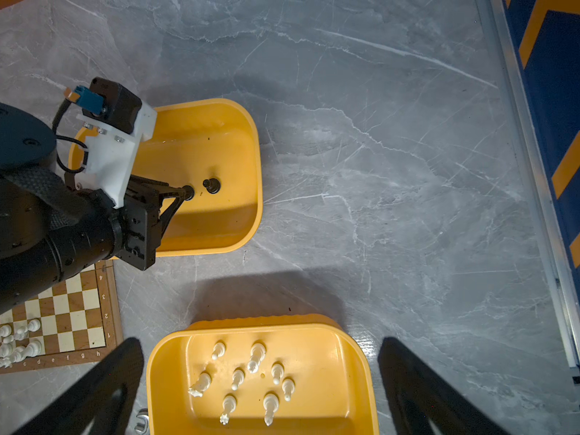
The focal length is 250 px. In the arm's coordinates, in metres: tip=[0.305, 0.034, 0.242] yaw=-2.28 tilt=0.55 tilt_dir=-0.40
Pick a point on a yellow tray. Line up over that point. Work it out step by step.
Yellow tray: at (319, 354)
Where the gripper would land: (290, 262)
Gap right in the image: about 0.037 m
Gap up in the image: about -0.106 m
Image right, in the arm's axes = (cos(yaw), sin(yaw)) = (cos(-2.28), sin(-2.28)) = (-0.651, -0.759)
Image up, in the arm's axes = (-sin(yaw), cos(yaw)) = (0.759, -0.651)
Move = gap right * image right + gap up * image up = 0.037 * (-0.651, -0.759) + (-0.106) * (0.759, -0.651) = (-0.105, 0.041) m
Goal = tip + move = (0.305, 0.034) + (-0.105, 0.041) = (0.200, 0.075) m
Distance to move = sqrt((-0.105)^2 + 0.041^2) = 0.113 m
Lined up to begin with (within 0.02 m)? 0.113 >= 0.02, so no
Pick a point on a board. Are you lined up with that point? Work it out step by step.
Board: at (75, 310)
Where the gripper would land: (290, 262)
Gap right in the image: about -0.307 m
Gap up in the image: about -0.070 m
Image right, in the arm's axes = (cos(yaw), sin(yaw)) = (cos(-2.28), sin(-2.28)) = (-0.651, -0.759)
Image up, in the arm's axes = (-sin(yaw), cos(yaw)) = (0.759, -0.651)
Move = gap right * image right + gap up * image up = -0.307 * (-0.651, -0.759) + (-0.070) * (0.759, -0.651) = (0.147, 0.279) m
Goal = tip + move = (0.305, 0.034) + (0.147, 0.279) = (0.452, 0.313) m
Distance to move = sqrt(0.147^2 + 0.279^2) = 0.315 m
Lined up (within 0.02 m)? 0.315 >= 0.02, so no
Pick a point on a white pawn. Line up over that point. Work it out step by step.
White pawn: at (259, 349)
Where the gripper would land: (290, 262)
Gap right in the image: about -0.039 m
Gap up in the image: about -0.103 m
Image right, in the arm's axes = (cos(yaw), sin(yaw)) = (cos(-2.28), sin(-2.28)) = (-0.651, -0.759)
Image up, in the arm's axes = (-sin(yaw), cos(yaw)) = (0.759, -0.651)
Move = gap right * image right + gap up * image up = -0.039 * (-0.651, -0.759) + (-0.103) * (0.759, -0.651) = (-0.053, 0.097) m
Goal = tip + move = (0.305, 0.034) + (-0.053, 0.097) = (0.252, 0.131) m
Distance to move = sqrt((-0.053)^2 + 0.097^2) = 0.111 m
Lined up to begin with (within 0.02 m)? 0.111 >= 0.02, so no
